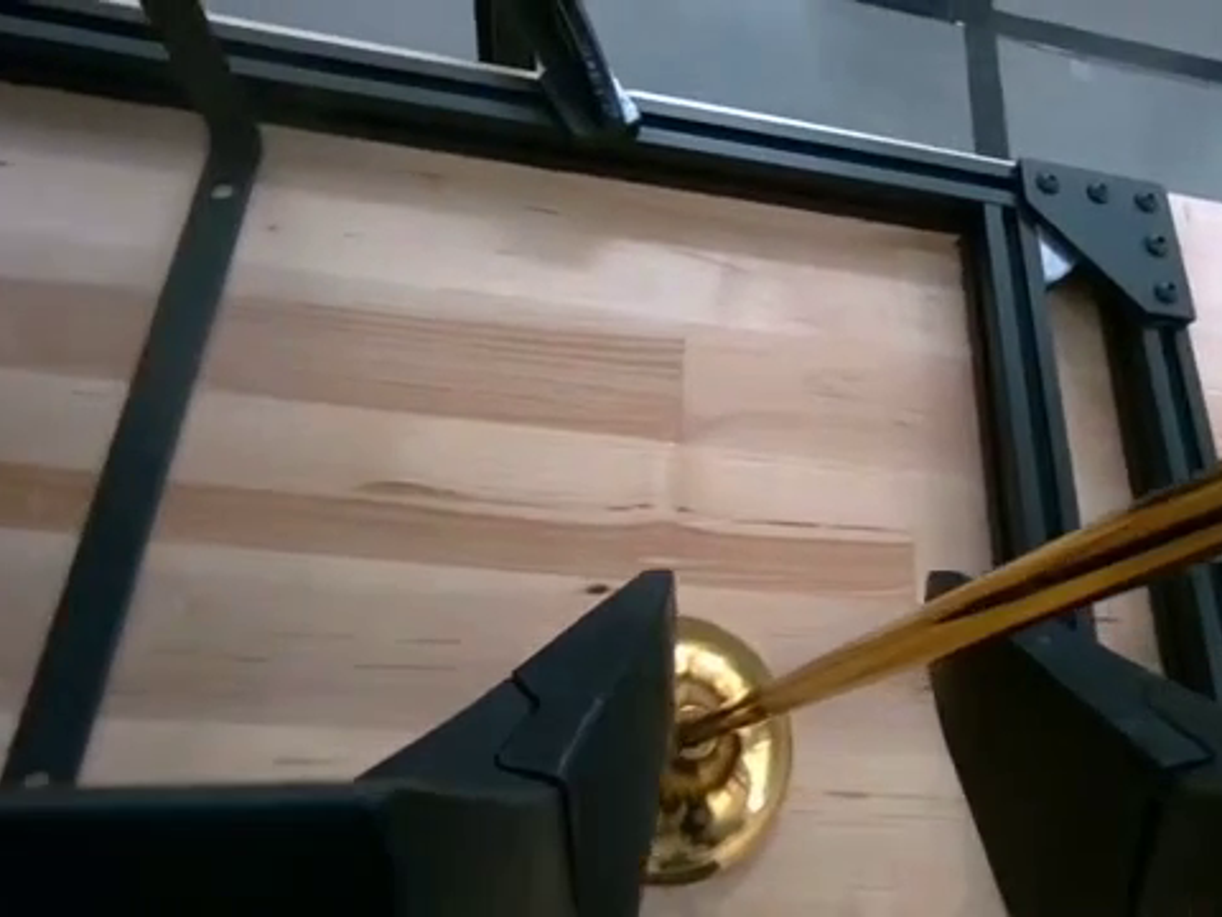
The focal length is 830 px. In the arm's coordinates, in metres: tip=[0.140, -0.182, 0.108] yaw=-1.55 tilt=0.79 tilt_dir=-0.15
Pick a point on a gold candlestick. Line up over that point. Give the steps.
Gold candlestick: at (1103, 554)
Spot straight below the gripper: (702, 708)
Error right in the picture ≈ 0.014 m
Error up in the picture ≈ -0.007 m (measured parallel to the ground, though from here the point appears above the landing spot)
Picture right, in the arm's axes = (cos(yaw), sin(yaw)) = (cos(-1.55), sin(-1.55)) = (0.021, -1.000)
Picture up, in the arm's axes = (-sin(yaw), cos(yaw)) = (1.000, 0.021)
Move = error right × picture right + error up × picture up = 0.014 × (0.021, -1.000) + (-0.007) × (1.000, 0.021) = (-0.007, -0.014) m
Target = tip + move = (0.140, -0.182) + (-0.007, -0.014) = (0.133, -0.196) m
Distance to move = √((-0.007)² + (-0.014)²) = 0.016 m
Lined up before moving (within 0.02 m)? 0.016 < 0.02, so yes
